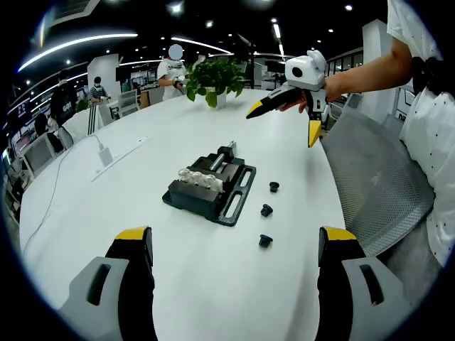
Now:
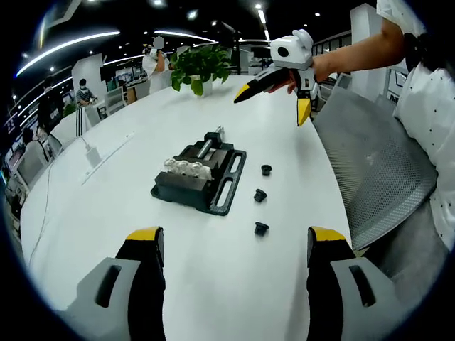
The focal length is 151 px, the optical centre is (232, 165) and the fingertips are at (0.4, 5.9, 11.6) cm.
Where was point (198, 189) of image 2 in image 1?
[210, 200]
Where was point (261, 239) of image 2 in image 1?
[265, 251]
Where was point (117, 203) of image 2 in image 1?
[127, 205]
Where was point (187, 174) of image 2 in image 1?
[200, 185]
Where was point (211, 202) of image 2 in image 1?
[220, 213]
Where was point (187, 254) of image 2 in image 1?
[192, 260]
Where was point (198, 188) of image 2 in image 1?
[209, 199]
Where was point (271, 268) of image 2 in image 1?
[273, 277]
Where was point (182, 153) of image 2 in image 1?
[195, 164]
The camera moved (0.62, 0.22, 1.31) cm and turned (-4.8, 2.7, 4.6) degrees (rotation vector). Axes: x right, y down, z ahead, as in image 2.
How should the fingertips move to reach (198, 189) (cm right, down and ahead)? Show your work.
Same point in image 1: (210, 200)
Lens distortion: small
With the camera's turn undone = (210, 200) rotated by (4.8, -2.7, -4.6) degrees = (205, 189)
Disparity in x = 205 - 198 = 7 px, too small to triangulate
Depth ≈ 18.2 cm
Right of the camera = (x - centre x) * depth / focal length = (198 - 232) * 18.2 / 151 = -4.1 cm
Down from the camera = (y - centre y) * depth / focal length = (189 - 165) * 18.2 / 151 = 2.9 cm
From the fingertips = (right, down, depth) - fingertips = (-4.1, 2.9, 18.2) - (0.4, 5.9, 11.6) = (-4.5, -3.0, 6.6) cm
Would closing now pinch that exact spot? no
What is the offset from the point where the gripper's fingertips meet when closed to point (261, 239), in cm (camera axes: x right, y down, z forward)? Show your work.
Same point in image 1: (265, 251)
Lens distortion: too large to triangulate
Depth ≈ 16.8 cm
Right of the camera ≈ 3.6 cm
Down from the camera ≈ 9.2 cm
From the fingertips = (right, down, depth) - fingertips = (3.6, 9.2, 16.8) - (0.4, 5.9, 11.6) = (3.2, 3.3, 5.2) cm
Would closing now pinch that exact spot? no
